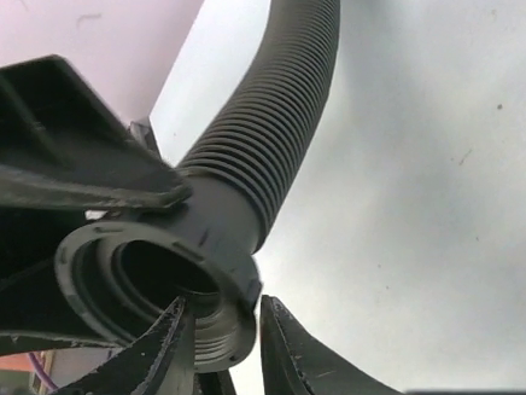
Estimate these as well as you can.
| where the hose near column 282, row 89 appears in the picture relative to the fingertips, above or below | above |
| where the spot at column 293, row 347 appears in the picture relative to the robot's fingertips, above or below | below |
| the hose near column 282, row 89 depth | 19.6 centimetres |
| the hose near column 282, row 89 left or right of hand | right |
